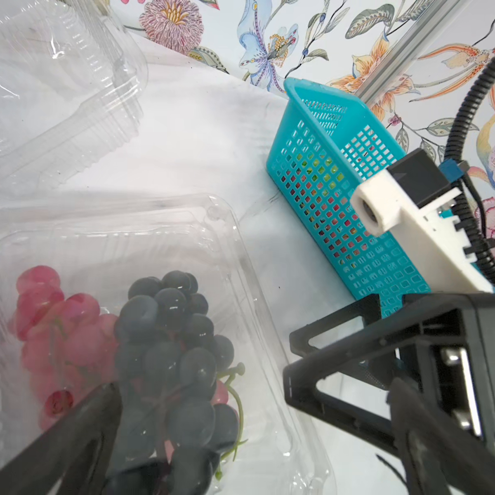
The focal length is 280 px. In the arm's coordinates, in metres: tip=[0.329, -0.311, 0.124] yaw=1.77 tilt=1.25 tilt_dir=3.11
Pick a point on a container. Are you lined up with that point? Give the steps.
Container: pixel (109, 244)
Spot straight below the gripper: (152, 439)
Offset right in the image ≈ -0.060 m
Offset up in the image ≈ 0.112 m
Image right, in the arm's axes = (cos(yaw), sin(yaw)) = (cos(1.77), sin(1.77)) = (-0.198, 0.980)
Image up, in the arm's axes = (-sin(yaw), cos(yaw)) = (-0.980, -0.198)
Move = offset right × image right + offset up × image up = -0.060 × (-0.198, 0.980) + 0.112 × (-0.980, -0.198) = (-0.098, -0.081) m
Goal = tip + move = (0.329, -0.311) + (-0.098, -0.081) = (0.231, -0.392) m
Distance to move = √((-0.098)² + (-0.081)²) = 0.127 m
Lined up (within 0.02 m)? 0.127 ≥ 0.02, so no
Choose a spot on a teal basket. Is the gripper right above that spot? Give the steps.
Teal basket: pixel (335, 147)
Spot straight below the gripper: (152, 439)
Offset right in the image ≈ 0.100 m
Offset up in the image ≈ 0.232 m
Image right, in the arm's axes = (cos(yaw), sin(yaw)) = (cos(1.77), sin(1.77)) = (-0.198, 0.980)
Image up, in the arm's axes = (-sin(yaw), cos(yaw)) = (-0.980, -0.198)
Move = offset right × image right + offset up × image up = 0.100 × (-0.198, 0.980) + 0.232 × (-0.980, -0.198) = (-0.247, 0.052) m
Goal = tip + move = (0.329, -0.311) + (-0.247, 0.052) = (0.082, -0.259) m
Distance to move = √((-0.247)² + 0.052²) = 0.252 m
Lined up (within 0.02 m)? 0.252 ≥ 0.02, so no
